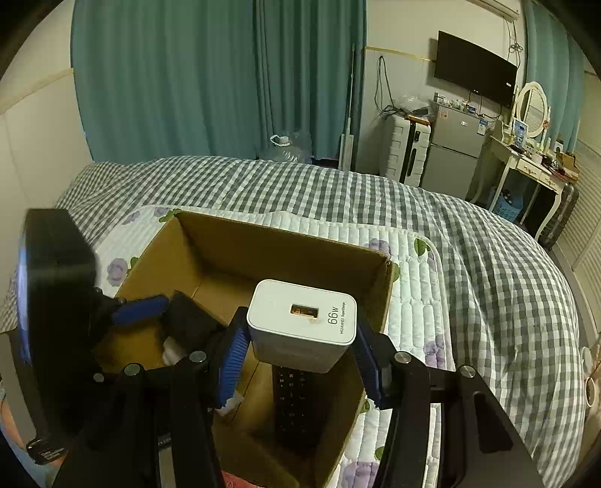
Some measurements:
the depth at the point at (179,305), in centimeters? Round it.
18 centimeters
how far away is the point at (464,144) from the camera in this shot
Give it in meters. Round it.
1.21 meters
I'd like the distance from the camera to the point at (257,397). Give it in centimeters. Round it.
21 centimeters
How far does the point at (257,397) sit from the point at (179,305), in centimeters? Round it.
13 centimeters
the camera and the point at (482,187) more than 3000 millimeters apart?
no
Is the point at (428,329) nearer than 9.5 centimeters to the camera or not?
no
